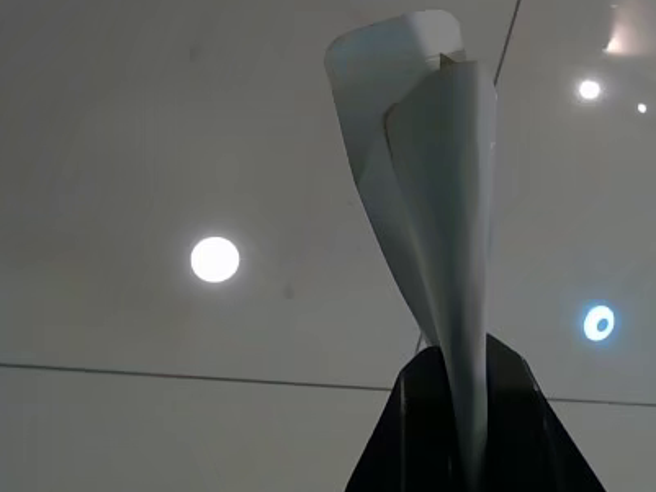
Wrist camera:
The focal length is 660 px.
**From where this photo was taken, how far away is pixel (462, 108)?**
~3.4 in

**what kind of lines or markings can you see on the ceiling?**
thin dark straight seams

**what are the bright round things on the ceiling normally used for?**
they're used to light up the room.

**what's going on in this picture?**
a dark gripper is holding up a folded piece of white paper or card beneath a greyish ceiling with several bright lights.

